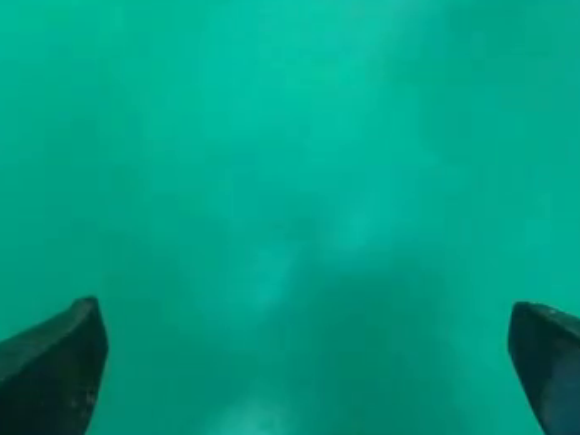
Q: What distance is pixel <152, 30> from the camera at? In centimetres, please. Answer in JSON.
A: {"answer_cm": 13.9}
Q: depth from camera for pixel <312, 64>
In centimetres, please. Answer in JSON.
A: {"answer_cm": 14.9}
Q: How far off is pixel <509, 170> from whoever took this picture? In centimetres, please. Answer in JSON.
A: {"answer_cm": 16.1}
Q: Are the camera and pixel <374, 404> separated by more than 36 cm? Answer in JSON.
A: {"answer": false}
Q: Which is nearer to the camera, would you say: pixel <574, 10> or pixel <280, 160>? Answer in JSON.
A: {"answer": "pixel <280, 160>"}
